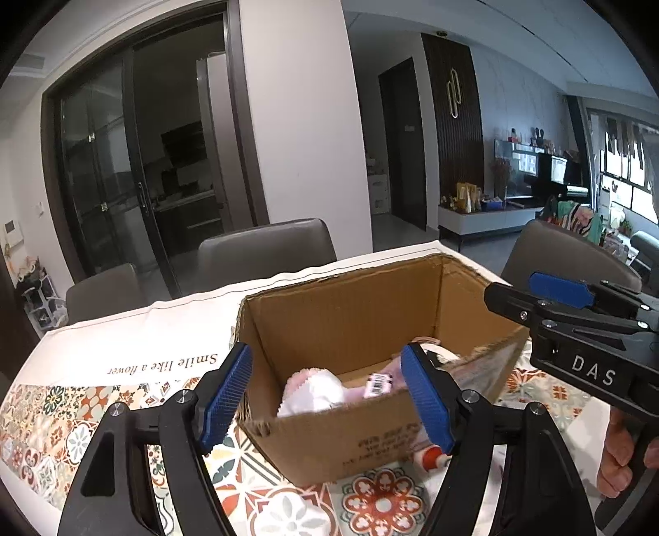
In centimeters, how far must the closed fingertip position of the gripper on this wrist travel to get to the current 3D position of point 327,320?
14.4

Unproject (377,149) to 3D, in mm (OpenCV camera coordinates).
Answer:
(745, -1915, 3308)

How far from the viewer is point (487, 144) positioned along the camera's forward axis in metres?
2.12

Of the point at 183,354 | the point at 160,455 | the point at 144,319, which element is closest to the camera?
the point at 160,455

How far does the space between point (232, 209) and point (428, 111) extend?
214.3 cm

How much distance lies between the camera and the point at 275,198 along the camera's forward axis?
1.30m

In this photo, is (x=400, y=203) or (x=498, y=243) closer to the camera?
(x=498, y=243)

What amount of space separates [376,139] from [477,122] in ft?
5.21

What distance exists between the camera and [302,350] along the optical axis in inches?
11.27

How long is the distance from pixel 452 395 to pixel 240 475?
26.0cm

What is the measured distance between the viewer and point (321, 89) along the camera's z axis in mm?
1074

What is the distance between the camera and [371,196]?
3.41 metres

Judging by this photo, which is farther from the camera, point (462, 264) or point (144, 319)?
point (144, 319)

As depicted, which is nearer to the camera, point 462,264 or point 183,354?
point 462,264

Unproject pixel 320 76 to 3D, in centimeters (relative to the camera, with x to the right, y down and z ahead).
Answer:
(-3.4, -108.9, 103.5)

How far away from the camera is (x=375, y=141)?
3.27 metres

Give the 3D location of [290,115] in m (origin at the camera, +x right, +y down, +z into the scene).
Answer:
(-0.185, -0.859, 1.113)

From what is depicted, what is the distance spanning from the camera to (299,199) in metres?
1.33

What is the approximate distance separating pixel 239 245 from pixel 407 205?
2.93 m

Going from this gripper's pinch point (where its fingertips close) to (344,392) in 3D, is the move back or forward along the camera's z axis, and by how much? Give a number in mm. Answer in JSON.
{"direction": "forward", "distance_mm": 100}

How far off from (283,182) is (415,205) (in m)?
2.15

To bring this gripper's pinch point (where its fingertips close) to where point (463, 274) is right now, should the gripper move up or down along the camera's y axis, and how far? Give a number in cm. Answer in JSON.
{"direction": "up", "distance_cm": 4.1}

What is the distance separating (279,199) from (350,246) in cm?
51.6

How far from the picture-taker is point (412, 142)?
255.2 centimetres

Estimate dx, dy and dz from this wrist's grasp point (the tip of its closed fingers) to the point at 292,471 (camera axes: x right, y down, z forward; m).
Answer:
(-0.027, 0.116, 0.027)

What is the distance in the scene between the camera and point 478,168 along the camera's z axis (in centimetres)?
223.9

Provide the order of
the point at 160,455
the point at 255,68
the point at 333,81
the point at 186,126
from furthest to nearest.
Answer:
the point at 186,126
the point at 333,81
the point at 255,68
the point at 160,455
